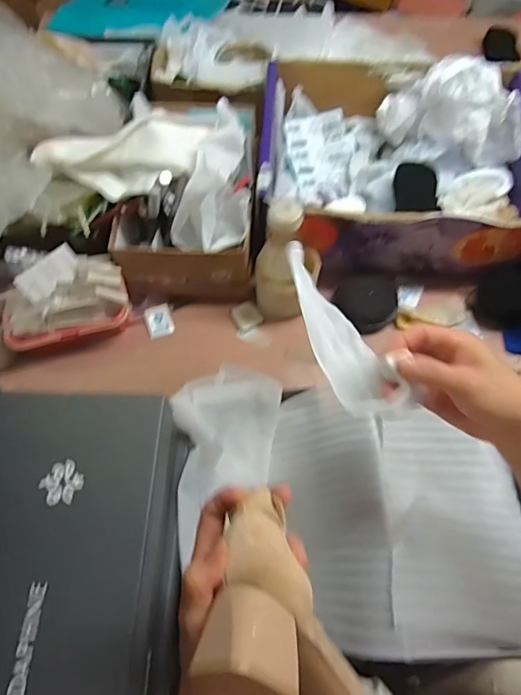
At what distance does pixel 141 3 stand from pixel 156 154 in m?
0.66

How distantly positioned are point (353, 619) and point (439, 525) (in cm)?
12.5

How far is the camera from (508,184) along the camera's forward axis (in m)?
0.68

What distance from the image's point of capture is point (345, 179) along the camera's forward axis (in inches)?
29.59

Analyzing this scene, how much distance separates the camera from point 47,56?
25.27 inches

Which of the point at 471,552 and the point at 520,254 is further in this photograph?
the point at 520,254

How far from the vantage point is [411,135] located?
72.4 cm

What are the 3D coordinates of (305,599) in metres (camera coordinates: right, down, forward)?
(0.029, 0.160, 0.286)

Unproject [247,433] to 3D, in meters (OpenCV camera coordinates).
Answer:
(-0.017, 0.107, 0.566)

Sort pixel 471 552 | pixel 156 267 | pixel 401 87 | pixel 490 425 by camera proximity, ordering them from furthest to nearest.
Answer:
pixel 401 87
pixel 156 267
pixel 471 552
pixel 490 425

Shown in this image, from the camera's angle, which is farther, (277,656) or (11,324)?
(11,324)

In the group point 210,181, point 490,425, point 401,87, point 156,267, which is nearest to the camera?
point 490,425

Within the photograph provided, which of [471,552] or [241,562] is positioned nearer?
[241,562]

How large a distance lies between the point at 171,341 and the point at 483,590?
495 millimetres

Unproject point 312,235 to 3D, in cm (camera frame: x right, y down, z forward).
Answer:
(7.1, -15.4, 62.5)

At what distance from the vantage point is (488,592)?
440 millimetres

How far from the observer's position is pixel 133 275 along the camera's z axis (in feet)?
2.11

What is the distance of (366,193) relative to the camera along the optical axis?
69.5 centimetres

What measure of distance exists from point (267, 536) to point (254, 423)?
27.3 cm

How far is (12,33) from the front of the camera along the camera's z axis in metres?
0.61

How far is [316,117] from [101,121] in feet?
1.15

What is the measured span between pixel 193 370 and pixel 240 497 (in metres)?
0.39

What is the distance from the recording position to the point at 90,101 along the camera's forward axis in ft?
2.10
